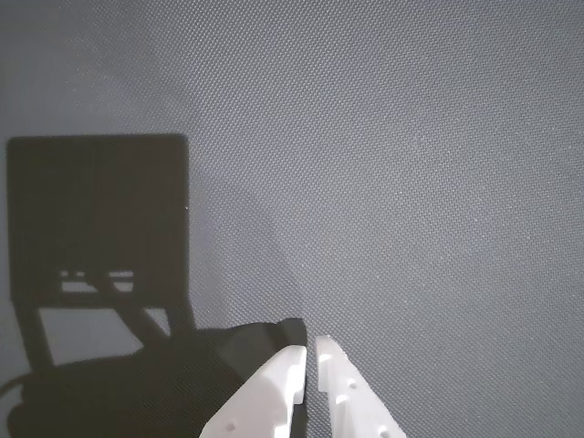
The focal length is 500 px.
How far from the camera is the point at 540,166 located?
5.01 inches

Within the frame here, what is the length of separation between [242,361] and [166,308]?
2.5 cm

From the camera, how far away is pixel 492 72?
127mm

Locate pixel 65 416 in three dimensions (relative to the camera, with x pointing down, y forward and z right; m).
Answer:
(0.067, 0.131, -0.088)

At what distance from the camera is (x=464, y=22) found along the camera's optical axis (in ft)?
0.417

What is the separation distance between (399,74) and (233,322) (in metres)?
0.080

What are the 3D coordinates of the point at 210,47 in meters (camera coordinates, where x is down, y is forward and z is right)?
(-0.047, 0.130, -0.033)

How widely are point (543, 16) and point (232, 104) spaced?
0.095 metres

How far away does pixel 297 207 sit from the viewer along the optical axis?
0.425 ft

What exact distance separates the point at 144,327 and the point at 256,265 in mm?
38

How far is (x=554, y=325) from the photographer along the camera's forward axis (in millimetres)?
127

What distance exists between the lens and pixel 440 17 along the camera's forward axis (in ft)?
0.418

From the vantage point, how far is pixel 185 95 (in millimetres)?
130

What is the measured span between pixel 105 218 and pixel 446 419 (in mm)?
113

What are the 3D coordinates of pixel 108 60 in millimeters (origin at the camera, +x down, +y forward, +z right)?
(-47, 131, -66)

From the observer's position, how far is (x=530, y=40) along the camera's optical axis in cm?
12.7

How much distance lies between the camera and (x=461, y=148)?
12.8cm
